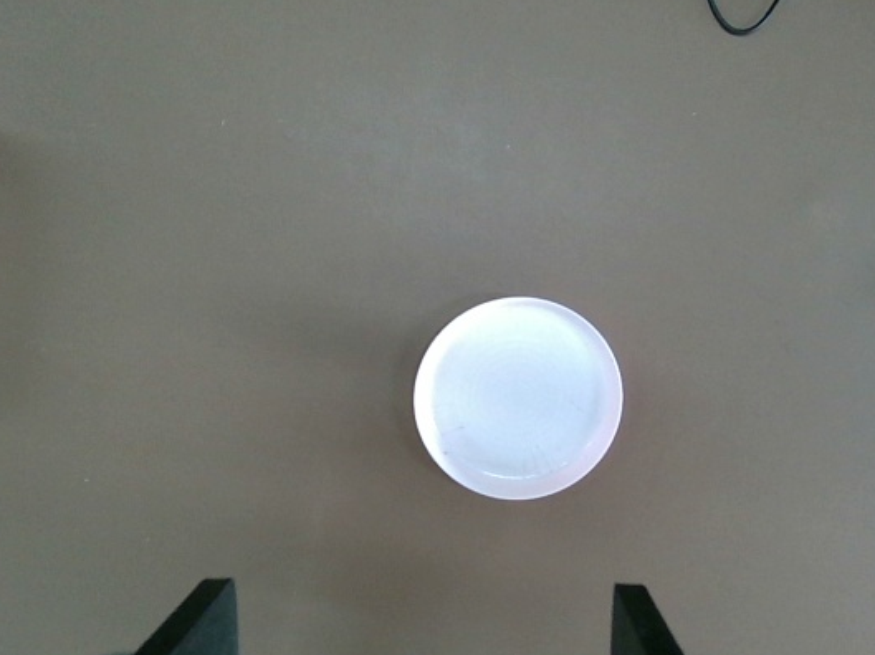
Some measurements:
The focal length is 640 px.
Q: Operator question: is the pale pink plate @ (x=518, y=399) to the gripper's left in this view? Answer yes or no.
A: No
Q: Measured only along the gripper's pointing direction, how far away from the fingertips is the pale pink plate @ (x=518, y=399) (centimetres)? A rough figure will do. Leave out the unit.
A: 42
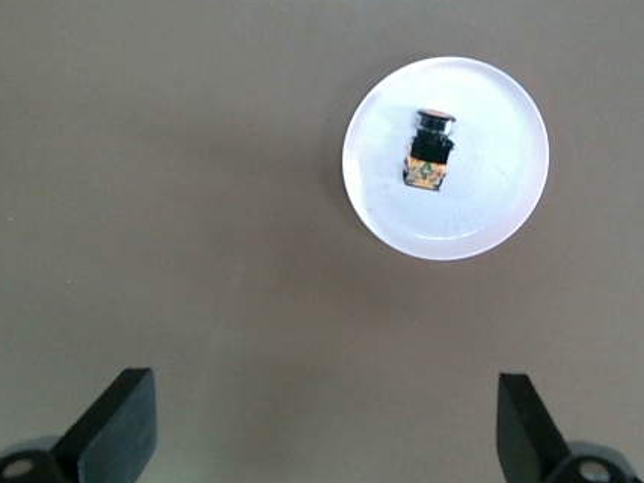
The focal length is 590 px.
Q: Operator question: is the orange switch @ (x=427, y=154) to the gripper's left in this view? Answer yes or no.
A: No
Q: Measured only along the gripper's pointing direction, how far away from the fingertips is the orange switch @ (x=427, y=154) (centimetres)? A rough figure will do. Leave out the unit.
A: 35
